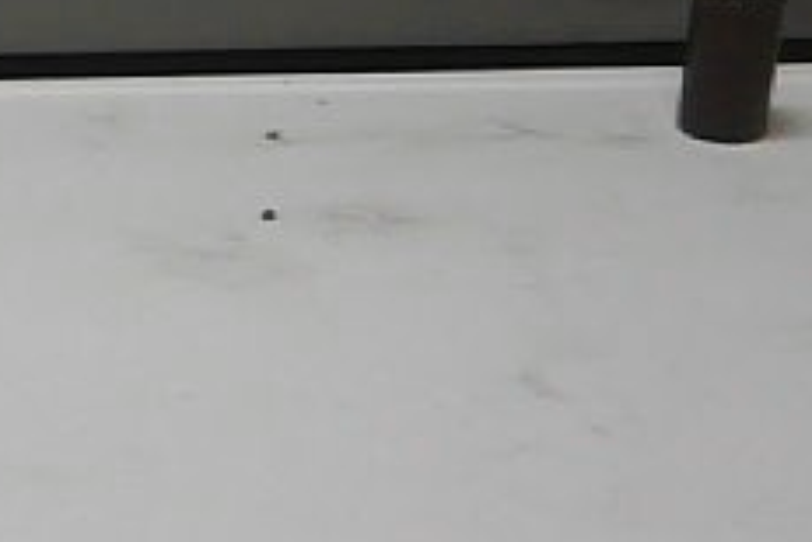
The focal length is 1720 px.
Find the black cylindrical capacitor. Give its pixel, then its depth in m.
(733, 29), 0.576 m
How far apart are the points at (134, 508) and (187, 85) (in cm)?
27.5
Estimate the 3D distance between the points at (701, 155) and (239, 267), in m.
0.176
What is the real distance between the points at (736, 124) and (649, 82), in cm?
6.4
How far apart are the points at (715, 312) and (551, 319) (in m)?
0.048
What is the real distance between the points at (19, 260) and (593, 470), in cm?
19.2
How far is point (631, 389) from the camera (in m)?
0.451
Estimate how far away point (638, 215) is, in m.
0.546
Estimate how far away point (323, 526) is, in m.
0.398
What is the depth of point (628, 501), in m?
0.408
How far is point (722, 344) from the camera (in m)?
0.474
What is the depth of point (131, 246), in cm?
53.5
